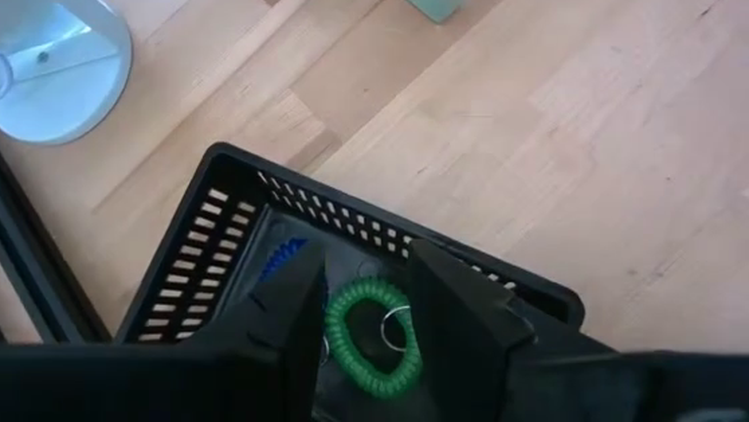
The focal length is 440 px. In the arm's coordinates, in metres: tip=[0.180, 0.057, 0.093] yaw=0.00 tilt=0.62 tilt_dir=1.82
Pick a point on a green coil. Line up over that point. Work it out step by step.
Green coil: pixel (381, 383)
Going straight down, the gripper lands at: (383, 276)
Offset right in the picture ~ -0.003 m
Offset up in the picture ~ -0.047 m
Picture right, in the arm's axes = (cos(yaw), sin(yaw)) = (cos(0.00), sin(0.00)) = (1.000, 0.000)
Picture up, in the arm's axes = (-sin(yaw), cos(yaw)) = (0.000, 1.000)
Move = offset right * picture right + offset up * picture up = -0.003 * (1.000, 0.000) + (-0.047) * (0.000, 1.000) = (-0.003, -0.047) m
Goal = tip + move = (0.180, 0.057) + (-0.003, -0.047) = (0.177, 0.010) m
Length of the move = sqrt((-0.003)**2 + (-0.047)**2) = 0.047 m
Lined up before the move (within 0.02 m)? 0.047 >= 0.02, so no
